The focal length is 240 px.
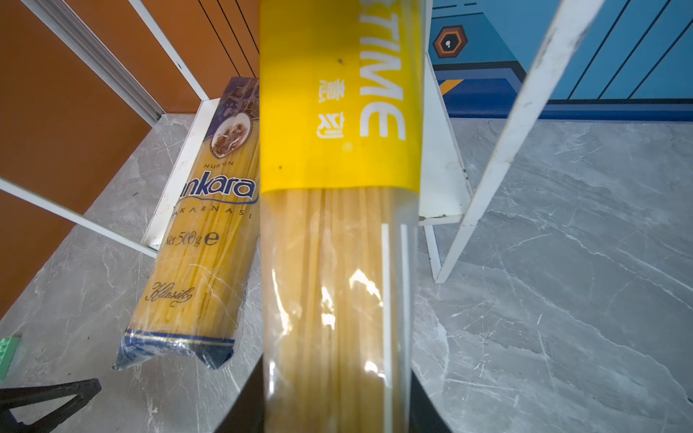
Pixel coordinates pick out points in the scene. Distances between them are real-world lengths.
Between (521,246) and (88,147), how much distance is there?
0.883m

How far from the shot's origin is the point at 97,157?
59.2 centimetres

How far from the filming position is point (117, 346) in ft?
1.195

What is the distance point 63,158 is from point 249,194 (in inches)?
25.36

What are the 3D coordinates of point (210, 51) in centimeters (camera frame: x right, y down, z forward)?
(-26.0, -29.9, 49.3)

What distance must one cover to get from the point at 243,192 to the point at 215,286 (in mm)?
70

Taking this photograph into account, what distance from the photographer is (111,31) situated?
0.516m

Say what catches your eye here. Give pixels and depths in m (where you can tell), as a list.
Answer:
- Ankara pack (203, 240): 0.172 m
- bright yellow pack (340, 262)

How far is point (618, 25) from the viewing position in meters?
0.305

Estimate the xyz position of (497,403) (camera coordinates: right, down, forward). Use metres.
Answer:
(0.160, 0.183, 0.244)

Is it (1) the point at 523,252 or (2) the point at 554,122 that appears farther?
(2) the point at 554,122

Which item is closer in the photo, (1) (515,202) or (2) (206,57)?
(1) (515,202)

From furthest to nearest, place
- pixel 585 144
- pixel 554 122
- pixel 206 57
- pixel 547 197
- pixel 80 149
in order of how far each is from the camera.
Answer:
1. pixel 80 149
2. pixel 206 57
3. pixel 554 122
4. pixel 585 144
5. pixel 547 197

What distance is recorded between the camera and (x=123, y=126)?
0.635m

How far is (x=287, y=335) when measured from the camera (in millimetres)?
57

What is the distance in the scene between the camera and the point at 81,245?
0.487 m

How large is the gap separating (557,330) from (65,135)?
0.924 meters

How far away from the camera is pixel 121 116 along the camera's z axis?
2.063 ft
